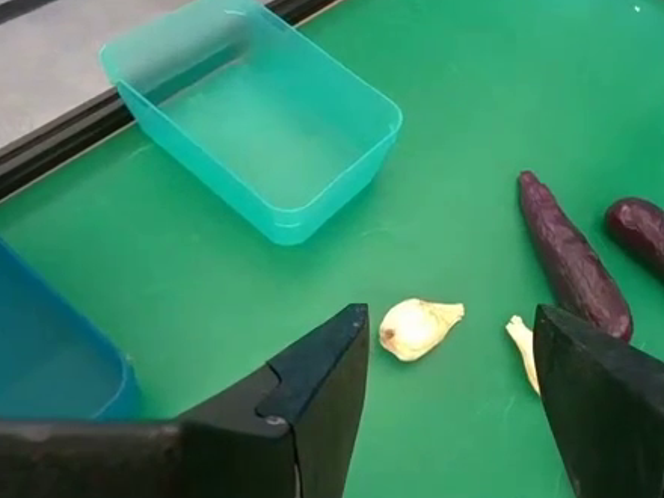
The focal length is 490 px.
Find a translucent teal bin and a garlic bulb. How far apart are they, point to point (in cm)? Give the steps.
Translucent teal bin: pixel (255, 109), depth ≈ 40.1 cm
Garlic bulb: pixel (420, 320), depth ≈ 31.5 cm
Difference in the image plane ≈ 20.7 cm
Depth difference = 40.1 − 31.5 = 8.6 cm
Distance = √(difference in the image plane² + depth difference²) = √(20.7² + 8.6²) = 22.4 cm
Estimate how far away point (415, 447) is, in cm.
30.9
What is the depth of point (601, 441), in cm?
7.8
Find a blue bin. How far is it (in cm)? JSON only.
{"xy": [14, 359], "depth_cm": 27.9}
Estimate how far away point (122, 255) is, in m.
0.324
